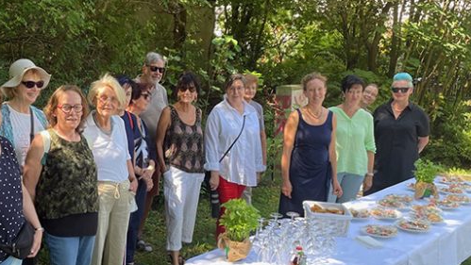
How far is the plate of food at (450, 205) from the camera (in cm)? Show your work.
Edge pixels: (438, 203), (459, 206)
Actual size ≈ 18.2 cm
Apparent size = √((459 - 438)² + (206 - 203)²) = 21 px
Focal length ≈ 520 px
Distance = focal length × actual size / apparent size = 520 × 18.2 / 21 = 450.7 cm
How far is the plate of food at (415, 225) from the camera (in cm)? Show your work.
Edge pixels: (397, 224), (430, 226)
Actual size ≈ 23.5 cm
Apparent size = √((430 - 397)² + (226 - 224)²) = 33 px
Distance = focal length × actual size / apparent size = 520 × 23.5 / 33 = 370.3 cm
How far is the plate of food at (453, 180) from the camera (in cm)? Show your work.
Edge pixels: (439, 180), (464, 180)
Actual size ≈ 25.7 cm
Apparent size = 464 - 439 = 25 px
Distance = focal length × actual size / apparent size = 520 × 25.7 / 25 = 534.6 cm
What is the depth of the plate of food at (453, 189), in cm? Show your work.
Edge pixels: (440, 189), (463, 189)
Actual size ≈ 22.0 cm
Apparent size = 463 - 440 = 23 px
Distance = focal length × actual size / apparent size = 520 × 22.0 / 23 = 497.4 cm
